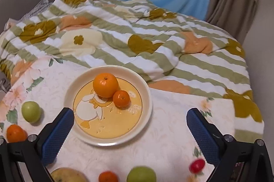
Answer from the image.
Before I do anything, I need to know how wide the small mandarin at [121, 99] is.
[a] 5 millimetres
[b] 10 millimetres
[c] 38 millimetres
[d] 19 millimetres
Answer: [c] 38 millimetres
Length of the straight line joining the green apple at [30, 111] and the striped flower quilt at [129, 36]?
[a] 2530 millimetres
[b] 616 millimetres
[c] 304 millimetres
[d] 1248 millimetres
Answer: [b] 616 millimetres
Who's closer to the camera, the striped flower quilt at [129, 36] or the small mandarin at [121, 99]?
[a] the striped flower quilt
[b] the small mandarin
Answer: [b] the small mandarin
